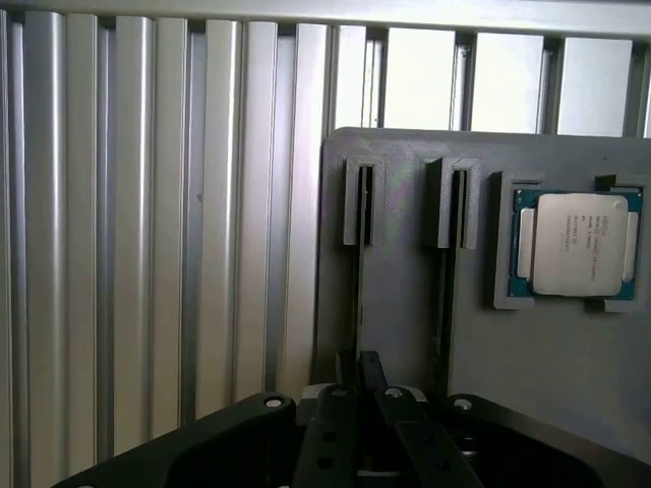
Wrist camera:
(1) Estimate how far from the lens the ribbed aluminium table seen at (x=133, y=254) is. (in centimeters)
Solution: 18.3 cm
(2) Depth to the grey printed holder seen at (x=407, y=304), please. (in centimeters)
Solution: 17.7 cm
(3) I'd like the distance from the camera to the ram seen at (x=359, y=296). (in centimeters)
Solution: 17.0 cm
(4) Give an estimate of the distance between the grey printed holder seen at (x=407, y=304) and the ribbed aluminium table seen at (x=133, y=254). (in centimeters)
Solution: 12.7 cm
(5) From the camera's viewpoint, is the spot at (x=352, y=188) closer in than the spot at (x=578, y=421)?
Solution: Yes
(6) i need the depth for the spot at (x=149, y=219)
(in centimeters)
Solution: 18.4 cm
